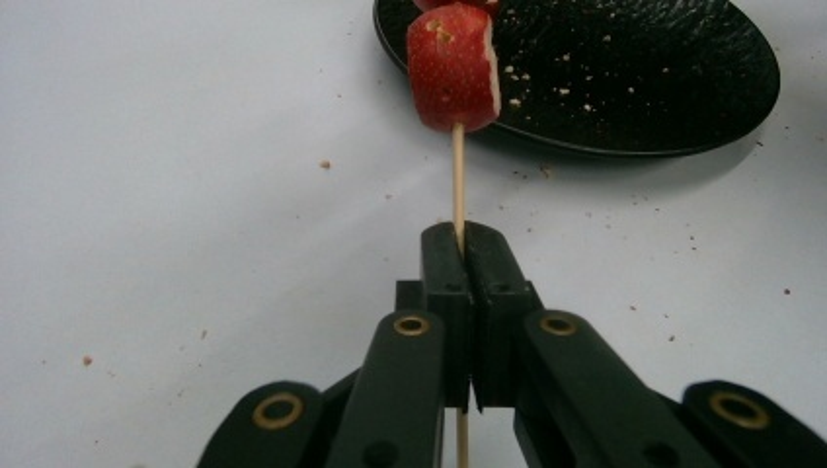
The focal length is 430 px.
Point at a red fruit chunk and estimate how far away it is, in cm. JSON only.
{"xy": [451, 59], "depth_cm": 9.4}
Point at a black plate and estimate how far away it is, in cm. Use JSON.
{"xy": [644, 80], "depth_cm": 21.7}
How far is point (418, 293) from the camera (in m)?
0.088
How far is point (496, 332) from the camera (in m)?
0.077
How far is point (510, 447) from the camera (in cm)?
12.3
